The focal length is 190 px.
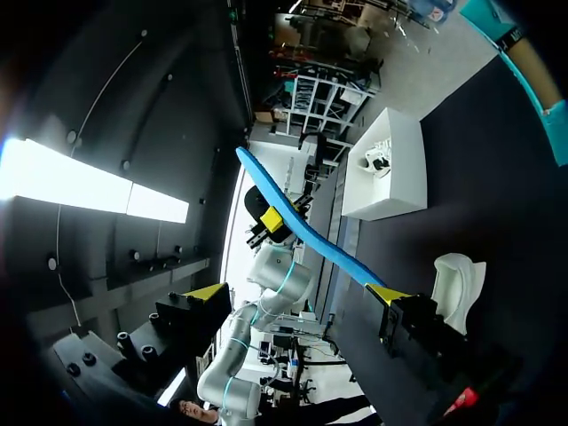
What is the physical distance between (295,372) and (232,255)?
3591 millimetres

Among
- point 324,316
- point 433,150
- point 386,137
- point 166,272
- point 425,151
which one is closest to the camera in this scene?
point 433,150

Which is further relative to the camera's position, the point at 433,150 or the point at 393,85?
the point at 393,85

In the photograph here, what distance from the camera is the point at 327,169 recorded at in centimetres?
391.7

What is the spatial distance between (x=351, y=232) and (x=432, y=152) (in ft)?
2.194

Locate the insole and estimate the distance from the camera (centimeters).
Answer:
(302, 226), 18.9 centimeters

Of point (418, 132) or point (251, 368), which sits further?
point (251, 368)

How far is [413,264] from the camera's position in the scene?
455mm

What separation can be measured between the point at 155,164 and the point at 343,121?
3805 millimetres

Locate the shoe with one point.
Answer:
[457,280]

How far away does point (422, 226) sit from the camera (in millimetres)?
449

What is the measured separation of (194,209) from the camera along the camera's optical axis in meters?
4.074

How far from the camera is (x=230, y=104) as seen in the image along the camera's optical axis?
11.542 feet

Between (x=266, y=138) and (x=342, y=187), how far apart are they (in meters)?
4.120

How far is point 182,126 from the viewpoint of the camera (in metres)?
2.689

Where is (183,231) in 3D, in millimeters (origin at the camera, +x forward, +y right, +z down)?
(3661, -2586, 289)

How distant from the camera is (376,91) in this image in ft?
7.863

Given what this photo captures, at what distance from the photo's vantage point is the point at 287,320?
1969 millimetres

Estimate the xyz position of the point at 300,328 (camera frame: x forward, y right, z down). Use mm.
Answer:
(1961, 37, 1325)
